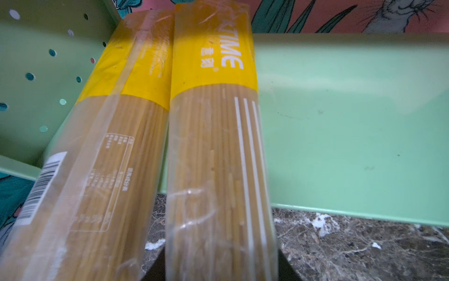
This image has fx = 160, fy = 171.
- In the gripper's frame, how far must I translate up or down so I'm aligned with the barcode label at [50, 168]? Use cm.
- Move 2.4 centimetres up.
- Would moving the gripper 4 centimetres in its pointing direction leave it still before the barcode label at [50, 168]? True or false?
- False.
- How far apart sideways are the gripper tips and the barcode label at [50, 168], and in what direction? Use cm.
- Looks like 11.0 centimetres to the left.
